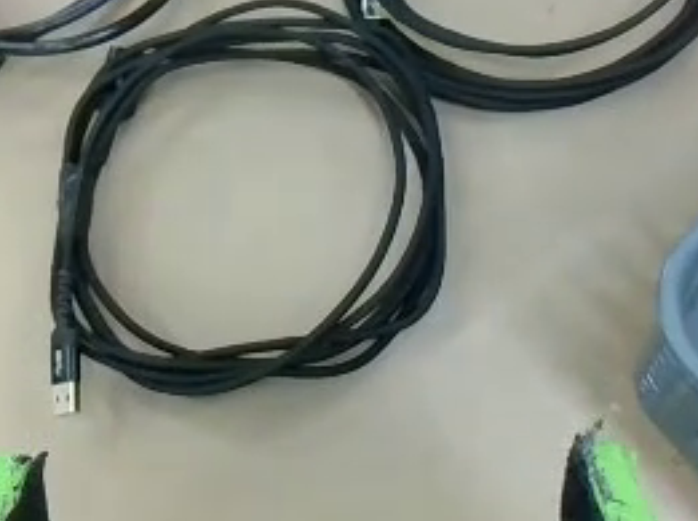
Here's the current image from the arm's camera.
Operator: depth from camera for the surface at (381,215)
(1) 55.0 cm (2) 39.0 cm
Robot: (2) 39.0 cm
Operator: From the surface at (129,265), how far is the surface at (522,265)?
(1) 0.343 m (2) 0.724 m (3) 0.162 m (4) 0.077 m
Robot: (3) 0.162 m
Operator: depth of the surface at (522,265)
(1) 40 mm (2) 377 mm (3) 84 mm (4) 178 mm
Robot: (2) 377 mm
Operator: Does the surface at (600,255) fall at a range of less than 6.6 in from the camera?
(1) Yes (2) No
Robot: (2) No
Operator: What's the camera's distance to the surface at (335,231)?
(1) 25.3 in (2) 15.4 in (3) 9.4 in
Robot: (2) 15.4 in
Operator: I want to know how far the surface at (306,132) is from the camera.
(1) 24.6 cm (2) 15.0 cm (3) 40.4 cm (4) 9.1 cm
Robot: (3) 40.4 cm
